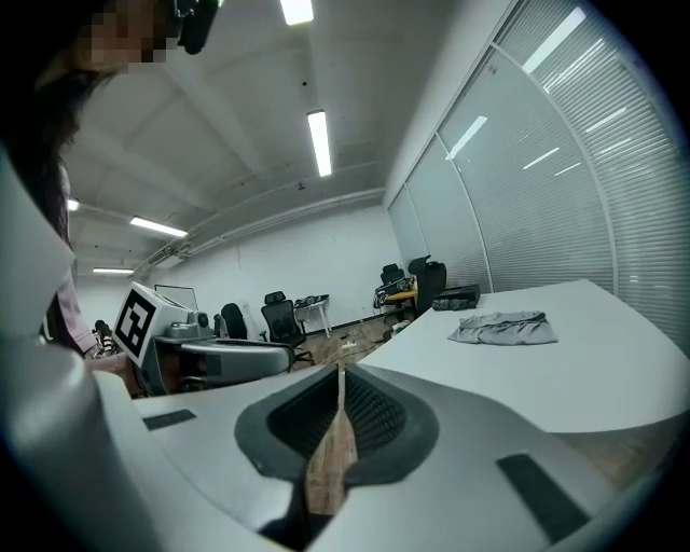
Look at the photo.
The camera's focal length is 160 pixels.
[INFO] the spot at pixel (473, 222) depth (from camera): 4.2 feet
[INFO] the spot at pixel (421, 237) depth from viewpoint: 7.8 feet
[INFO] farthest of the spot at pixel (380, 289) and the spot at pixel (210, 225): the spot at pixel (210, 225)
[INFO] the spot at pixel (478, 187)-to-spot at pixel (218, 181) depth gap: 4.6 feet
[INFO] the spot at pixel (295, 295) z distance from camera: 11.4 feet
